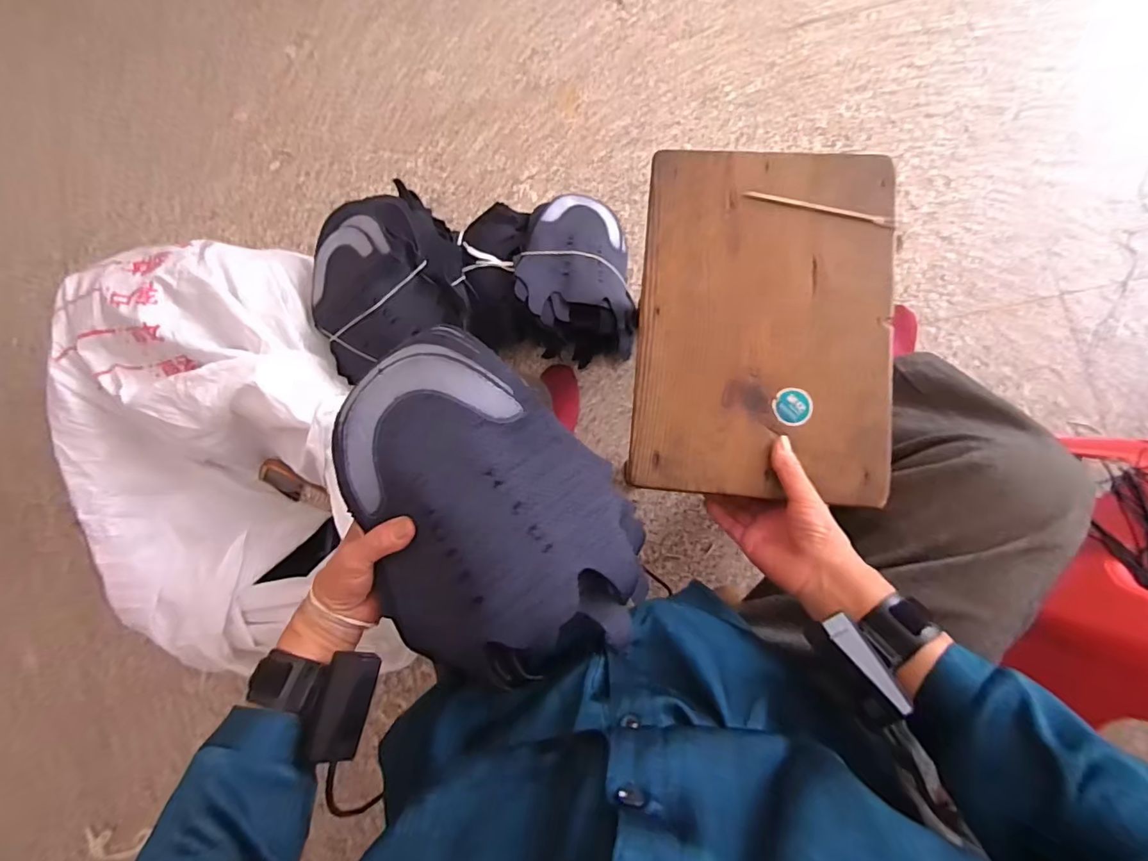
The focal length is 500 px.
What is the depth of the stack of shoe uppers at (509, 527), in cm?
39.4
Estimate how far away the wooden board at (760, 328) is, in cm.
46.7
